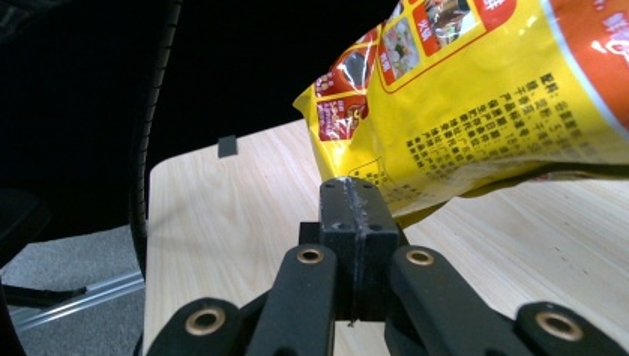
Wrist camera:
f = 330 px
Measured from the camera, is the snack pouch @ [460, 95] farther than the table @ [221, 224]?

No

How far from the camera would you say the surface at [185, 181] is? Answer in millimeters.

Its depth is about 329mm.

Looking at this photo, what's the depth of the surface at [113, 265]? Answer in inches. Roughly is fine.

I'd estimate 45in.

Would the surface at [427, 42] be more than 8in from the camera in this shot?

No

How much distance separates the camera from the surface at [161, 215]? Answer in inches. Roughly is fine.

Looks like 11in.

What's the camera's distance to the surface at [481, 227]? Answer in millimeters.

The camera is 226mm from the surface at [481, 227].

